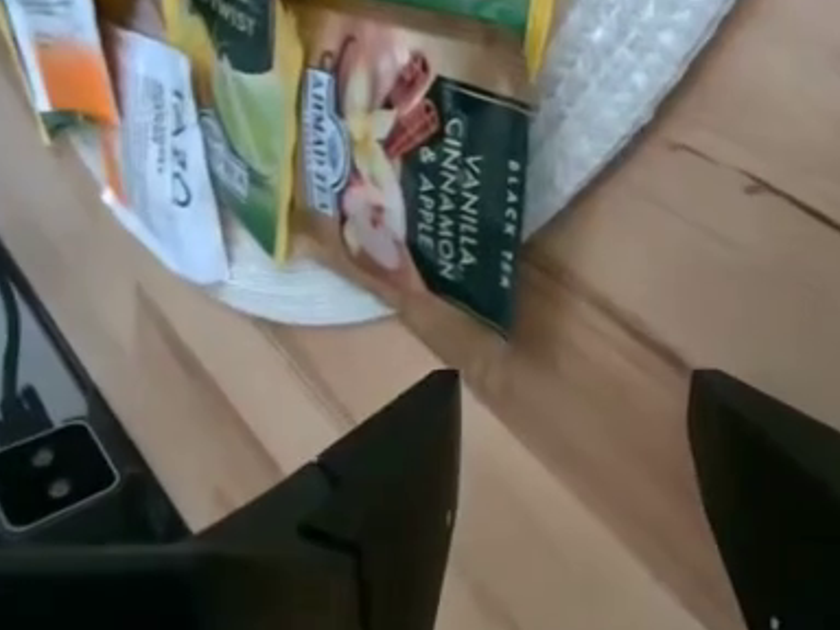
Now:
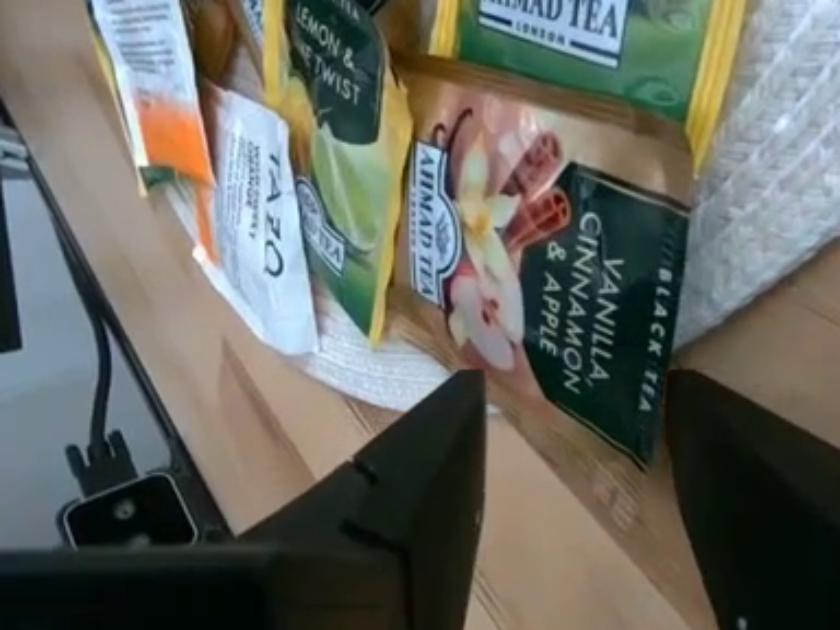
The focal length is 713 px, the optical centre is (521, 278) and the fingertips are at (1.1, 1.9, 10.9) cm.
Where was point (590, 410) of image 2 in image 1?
[463, 293]
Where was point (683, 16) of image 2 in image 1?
out of view
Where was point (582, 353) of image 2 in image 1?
[454, 242]
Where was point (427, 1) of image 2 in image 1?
out of view
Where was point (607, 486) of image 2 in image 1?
[480, 362]
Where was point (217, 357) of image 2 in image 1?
[132, 302]
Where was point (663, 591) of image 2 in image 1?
[531, 446]
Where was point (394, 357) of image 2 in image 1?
[299, 276]
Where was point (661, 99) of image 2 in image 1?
[504, 16]
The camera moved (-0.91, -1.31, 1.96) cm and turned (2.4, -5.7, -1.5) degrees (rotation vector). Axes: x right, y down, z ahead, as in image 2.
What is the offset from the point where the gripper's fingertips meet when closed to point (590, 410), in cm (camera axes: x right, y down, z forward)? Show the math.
Match in image 1: (463, 293)
Lens distortion: small
With the camera's turn undone = (463, 293) rotated by (-2.4, 5.7, 1.5) degrees = (533, 322)
Parallax in y = 322 - 410 = -88 px
Pixels from centre = 322 - 278 = 44 px
Depth = (focal length × move down - pixels from centre × move ahead) / parallax = (713 × (-1.31) - 44 × 1.96) / (-88) = (-934.03 - 86.24) / (-88) = -1020.27 / (-88) = 11.6 cm
Right of the camera = (x - centre x) × depth / focal length = (590 - 521) × 11.6 / 713 = 1.1 cm
Down from the camera = (y - centre y) × depth / focal length = (410 - 278) × 11.6 / 713 = 2.1 cm
Offset = (right, down, depth) - fingertips = (1.1, 2.1, 11.6) - (1.1, 1.9, 10.9) = (0.0, 0.2, 0.7) cm
Between the fingers? maybe
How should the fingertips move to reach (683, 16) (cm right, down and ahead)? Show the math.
Match in image 1: out of view, so can't triangulate
Estimated depth ≈ 9.1 cm
Right of the camera = (x - centre x) × depth / focal length = (683 - 521) × 9.1 / 713 = 2.1 cm
Down from the camera = (y - centre y) × depth / focal length = (16 - 278) × 9.1 / 713 = -3.3 cm
Offset = (right, down, depth) - fingertips = (2.1, -3.3, 9.1) - (1.1, 1.9, 10.9) = (1.0, -5.2, -1.8) cm
Between the fingers? no
